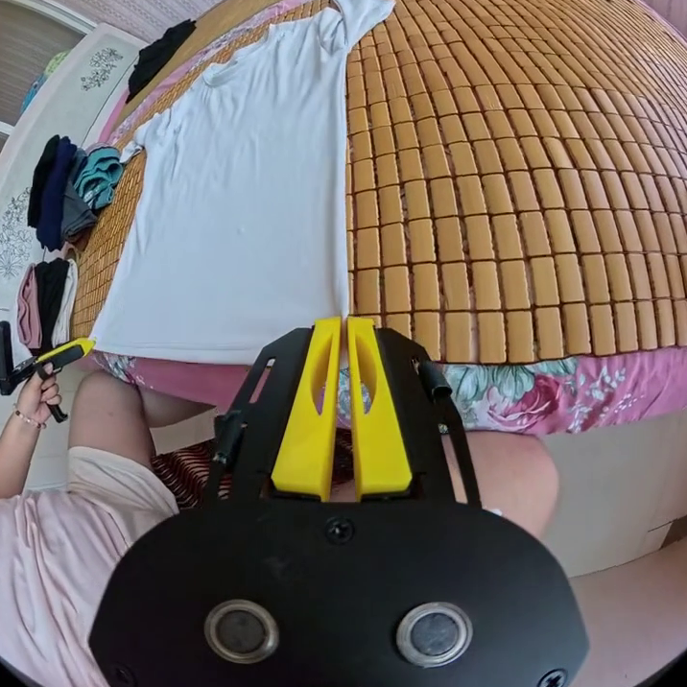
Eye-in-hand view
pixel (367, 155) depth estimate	9.3 in
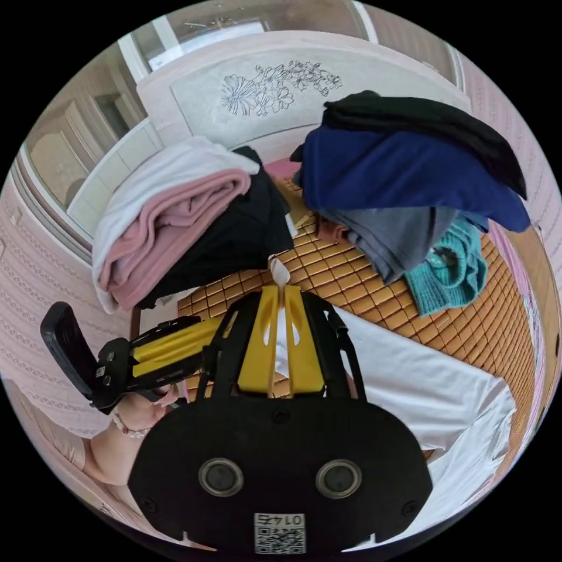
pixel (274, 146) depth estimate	17.7 in
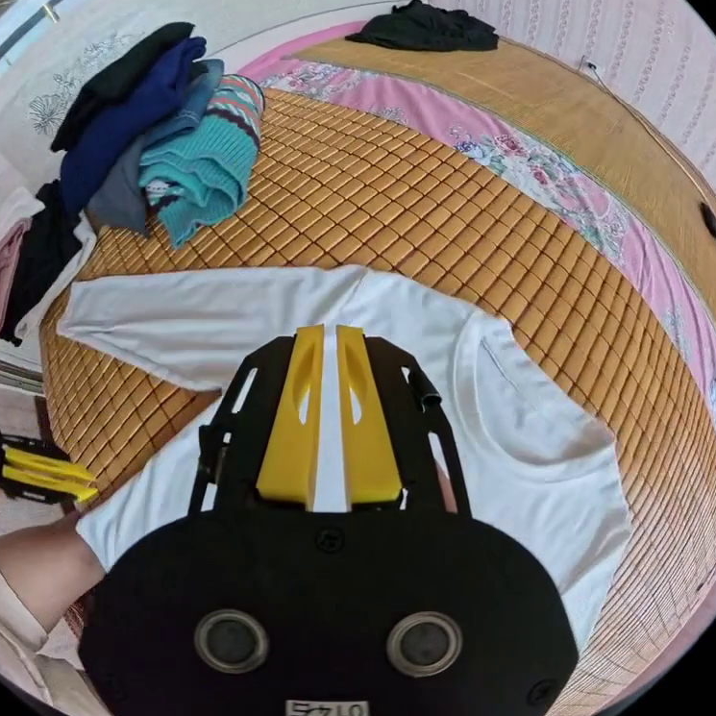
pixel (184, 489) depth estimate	9.0 in
